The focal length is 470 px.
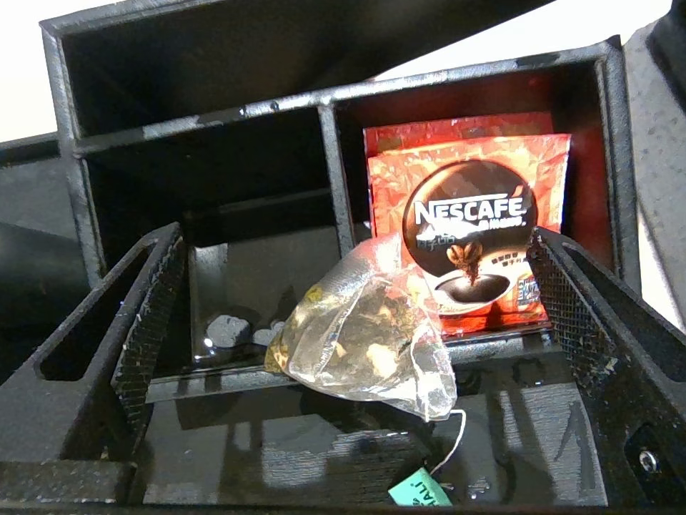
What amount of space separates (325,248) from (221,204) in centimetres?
4.9

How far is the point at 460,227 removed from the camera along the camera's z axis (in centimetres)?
16.0

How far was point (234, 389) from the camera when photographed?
0.460 ft

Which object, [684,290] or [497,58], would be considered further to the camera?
[684,290]

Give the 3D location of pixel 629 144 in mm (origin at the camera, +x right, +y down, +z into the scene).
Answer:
(79, -31, 132)

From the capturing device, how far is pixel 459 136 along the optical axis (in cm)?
15.3

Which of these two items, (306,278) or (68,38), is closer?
(68,38)

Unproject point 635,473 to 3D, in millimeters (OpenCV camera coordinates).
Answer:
(45, 33, 73)

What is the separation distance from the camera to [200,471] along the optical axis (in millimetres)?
193

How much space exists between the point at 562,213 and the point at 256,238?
11.9 cm

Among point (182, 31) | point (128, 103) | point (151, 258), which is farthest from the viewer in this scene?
point (128, 103)

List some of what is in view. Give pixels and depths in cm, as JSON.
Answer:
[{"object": "tea bag", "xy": [362, 335], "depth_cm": 12.3}, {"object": "black organiser box", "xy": [332, 92], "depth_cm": 13.3}, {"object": "red Nescafe packet", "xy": [469, 207], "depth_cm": 15.8}, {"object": "teal tag", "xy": [418, 489], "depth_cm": 18.2}]

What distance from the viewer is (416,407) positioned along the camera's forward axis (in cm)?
13.2

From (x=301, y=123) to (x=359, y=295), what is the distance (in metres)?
0.058

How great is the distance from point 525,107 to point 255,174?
0.315ft

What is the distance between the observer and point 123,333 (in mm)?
79

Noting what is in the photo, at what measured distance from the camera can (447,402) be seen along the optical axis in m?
0.133

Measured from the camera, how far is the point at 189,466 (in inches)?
7.64
